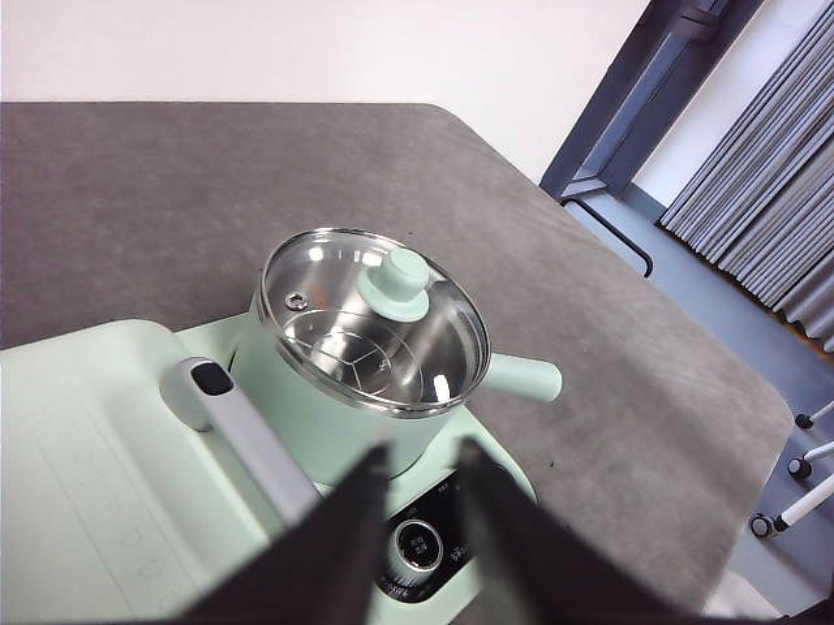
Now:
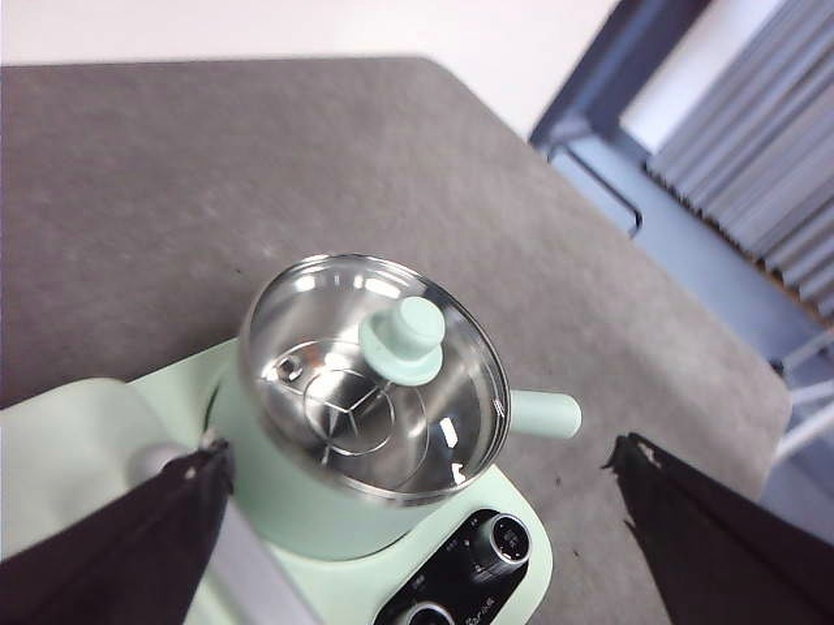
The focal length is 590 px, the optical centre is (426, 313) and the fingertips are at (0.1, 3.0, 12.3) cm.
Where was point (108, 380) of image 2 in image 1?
[149, 322]
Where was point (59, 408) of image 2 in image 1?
[107, 336]
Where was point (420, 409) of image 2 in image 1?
[410, 359]
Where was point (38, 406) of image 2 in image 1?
[89, 334]
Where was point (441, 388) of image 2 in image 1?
[429, 337]
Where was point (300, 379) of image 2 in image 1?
[310, 335]
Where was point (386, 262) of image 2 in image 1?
[382, 239]
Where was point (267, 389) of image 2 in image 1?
[280, 325]
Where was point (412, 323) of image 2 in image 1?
[400, 264]
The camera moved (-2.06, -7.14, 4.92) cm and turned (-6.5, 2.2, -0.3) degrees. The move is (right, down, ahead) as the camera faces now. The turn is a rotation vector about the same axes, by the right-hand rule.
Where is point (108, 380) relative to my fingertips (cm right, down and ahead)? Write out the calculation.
Match in image 1: (149, 322)
Lens distortion: small
Corrected for the turn = (149, 322) rotated by (6.5, -2.2, 0.3) degrees = (119, 253)
Shift in y = 253 - 380 = -127 px
Pixels from centre = 253 - 313 = -60 px
Depth = (focal length × move down - pixels from centre × move ahead) / shift = (590 × (-7.14) - (-60) × 4.92) / (-127) = (-4212.6 - (-295.2)) / (-127) = -3917.4 / (-127) = 30.8 cm
Right of the camera ≈ -16.4 cm
Down from the camera ≈ 3.5 cm
Offset = (right, down, depth) - fingertips = (-16.4, 3.5, 30.8) - (0.1, 3.0, 12.3) = (-16.5, 0.5, 18.5) cm
Would closing now pinch that exact spot? no
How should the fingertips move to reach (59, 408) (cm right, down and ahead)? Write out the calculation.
Match in image 1: (107, 336)
Lens distortion: small
Corrected for the turn = (107, 336) rotated by (6.5, -2.2, 0.3) degrees = (76, 267)
Shift in y = 267 - 408 = -141 px
Pixels from centre = 267 - 313 = -46 px
Depth = (focal length × move down - pixels from centre × move ahead) / shift = (590 × (-7.14) - (-46) × 4.92) / (-141) = (-4212.6 - (-226.32)) / (-141) = -3986.28 / (-141) = 28.3 cm
Right of the camera = (x - centre x) × depth / focal length = (59 - 426) × 28.3 / 590 = -17.6 cm
Down from the camera = (y - centre y) × depth / focal length = (408 - 313) × 28.3 / 590 = 4.6 cm
Offset = (right, down, depth) - fingertips = (-17.6, 4.6, 28.3) - (0.1, 3.0, 12.3) = (-17.7, 1.6, 16.0) cm
Would closing now pinch that exact spot? no
